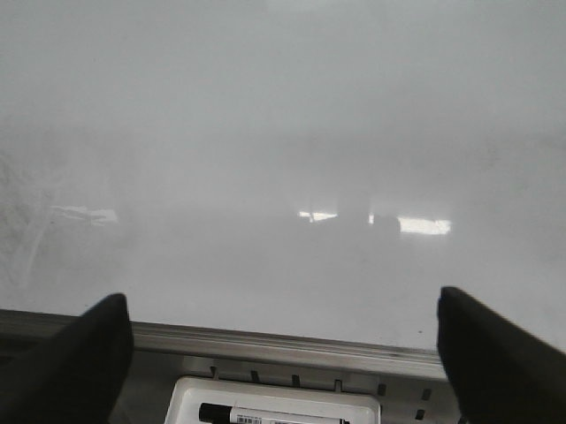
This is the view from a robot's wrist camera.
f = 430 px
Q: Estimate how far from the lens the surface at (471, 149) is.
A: around 11.0 inches
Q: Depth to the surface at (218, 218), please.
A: around 12.0 inches
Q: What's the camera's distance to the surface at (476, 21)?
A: around 10.8 inches
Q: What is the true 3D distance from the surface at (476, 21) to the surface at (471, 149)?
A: around 3.2 inches
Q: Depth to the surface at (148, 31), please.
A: around 12.1 inches
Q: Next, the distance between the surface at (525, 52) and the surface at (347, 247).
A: around 6.5 inches
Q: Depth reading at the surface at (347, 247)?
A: around 11.5 inches
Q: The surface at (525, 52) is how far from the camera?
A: around 10.7 inches
